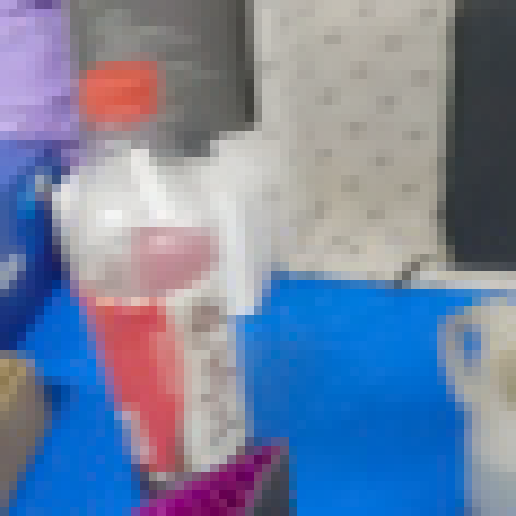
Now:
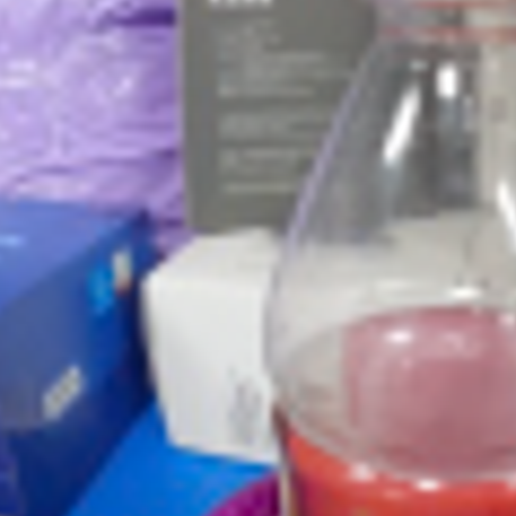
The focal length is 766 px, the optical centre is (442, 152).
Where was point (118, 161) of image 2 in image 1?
[32, 107]
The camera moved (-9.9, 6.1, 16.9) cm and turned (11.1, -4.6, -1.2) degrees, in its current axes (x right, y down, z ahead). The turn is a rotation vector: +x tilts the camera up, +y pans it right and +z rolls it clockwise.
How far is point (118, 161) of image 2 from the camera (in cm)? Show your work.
Same point in image 1: (32, 107)
Lens distortion: too large to triangulate
Depth ≈ 41.0 cm
